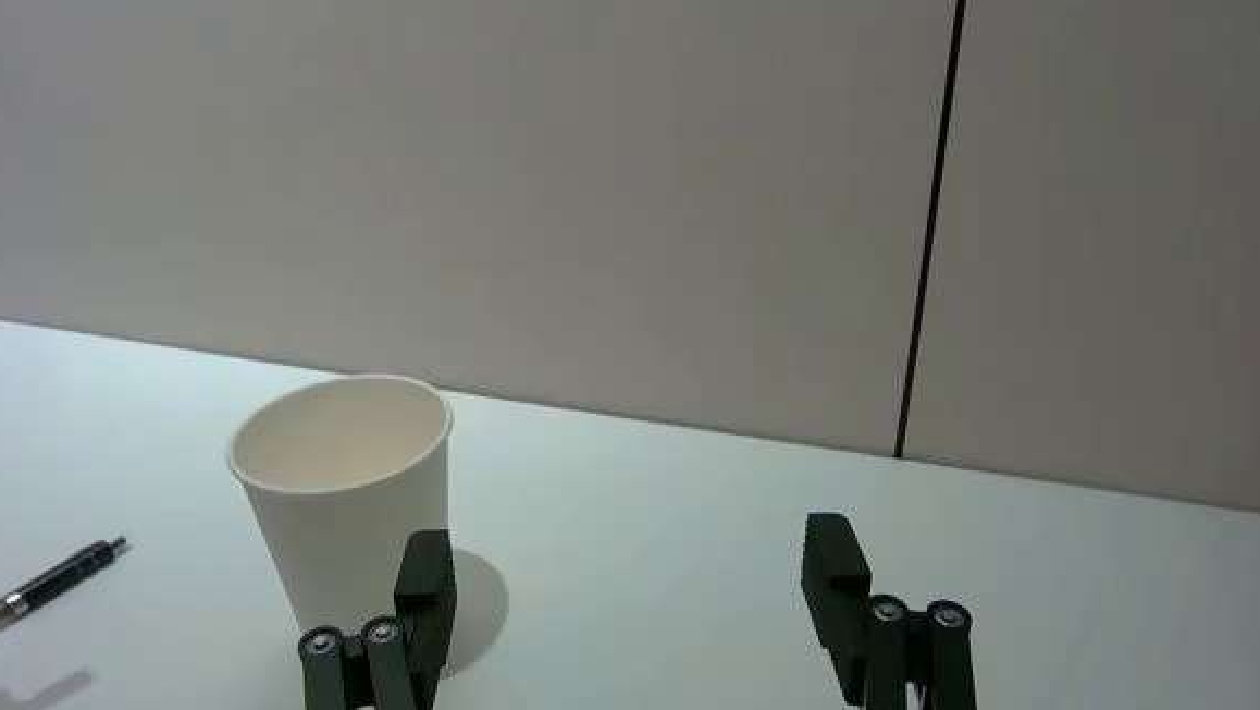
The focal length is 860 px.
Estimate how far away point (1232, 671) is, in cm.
37.5
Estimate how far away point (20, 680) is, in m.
0.383
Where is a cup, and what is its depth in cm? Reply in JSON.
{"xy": [340, 491], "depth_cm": 31.5}
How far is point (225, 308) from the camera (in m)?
0.632
